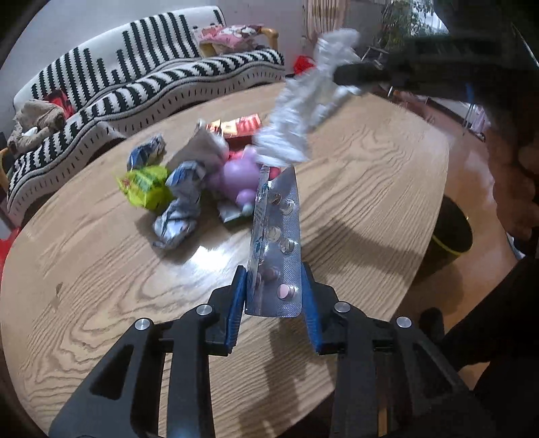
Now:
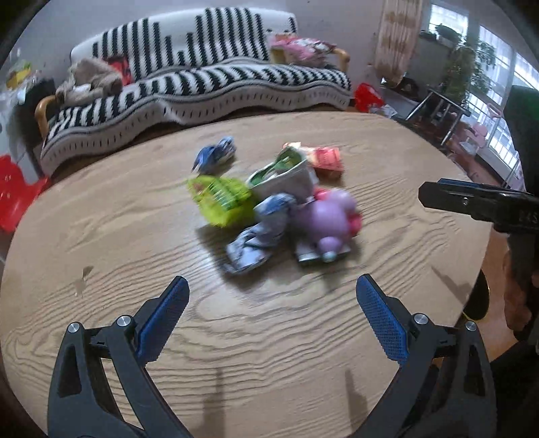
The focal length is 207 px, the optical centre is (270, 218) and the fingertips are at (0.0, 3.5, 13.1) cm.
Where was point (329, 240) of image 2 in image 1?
[244, 194]
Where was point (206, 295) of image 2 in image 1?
[148, 275]
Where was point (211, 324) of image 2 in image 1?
[155, 301]
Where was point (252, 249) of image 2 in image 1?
[175, 222]
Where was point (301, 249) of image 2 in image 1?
[224, 211]
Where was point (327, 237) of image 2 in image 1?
[242, 191]
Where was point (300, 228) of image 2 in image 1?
[217, 190]
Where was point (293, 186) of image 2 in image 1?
[202, 154]
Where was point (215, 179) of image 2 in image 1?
[137, 171]
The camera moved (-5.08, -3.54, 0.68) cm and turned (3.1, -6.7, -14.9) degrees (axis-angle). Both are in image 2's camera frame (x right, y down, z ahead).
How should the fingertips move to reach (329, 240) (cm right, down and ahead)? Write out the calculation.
Match in image 1: (244, 194)
Lens distortion: small
Without the rotation = (244, 194) rotated by (-3.1, 6.7, 14.9) degrees = (274, 203)
Disparity in x = 274 - 329 = -55 px
Pixels from centre = 274 - 270 = 4 px
Depth = (focal length * move right - pixels from centre * move ahead) / disparity = (207 * (-5.08) - 4 * 0.68) / (-55) = (-1051.56 - 2.72) / (-55) = -1054.28 / (-55) = 19.2 cm
Right of the camera: about 5.6 cm
Down from the camera: about 2.1 cm
From the fingertips = (right, down, depth) - fingertips = (5.6, 2.1, 19.2) - (0.0, 3.5, 13.1) = (5.6, -1.4, 6.1) cm
If I closed now, would that point be between the fingertips? no
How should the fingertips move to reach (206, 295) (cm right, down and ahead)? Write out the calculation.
Match in image 1: (148, 275)
Lens distortion: too large to triangulate
Estimated depth: about 17.6 cm
Right of the camera: about -5.9 cm
Down from the camera: about 7.2 cm
From the fingertips = (right, down, depth) - fingertips = (-5.9, 7.2, 17.6) - (0.0, 3.5, 13.1) = (-5.9, 3.7, 4.5) cm
If I closed now, would that point be between the fingertips? no
